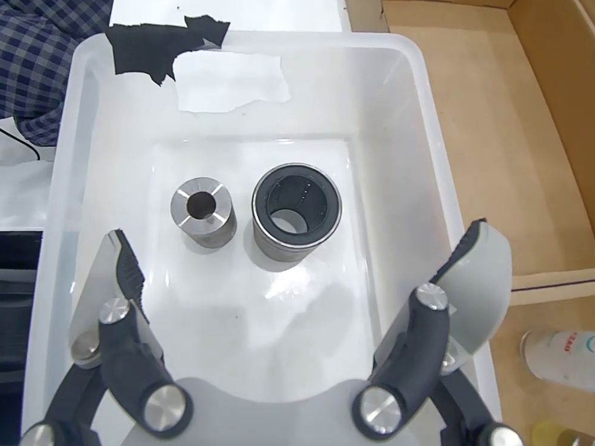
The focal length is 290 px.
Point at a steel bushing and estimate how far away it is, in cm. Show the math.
Location: (202, 213)
Edge pixels: (187, 234), (226, 188)
Size in pixels = sqrt((226 - 187)^2 + (234 - 188)^2) = 60 px
Physical size ≈ 3.7 cm
Depth = focal length * physical size / size in pixels = 290 * 3.7 / 60 = 17.9 cm
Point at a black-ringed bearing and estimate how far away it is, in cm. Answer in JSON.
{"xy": [295, 213], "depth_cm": 22.4}
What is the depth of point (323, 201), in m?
0.17
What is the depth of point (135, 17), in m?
0.28
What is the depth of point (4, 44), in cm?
34.3
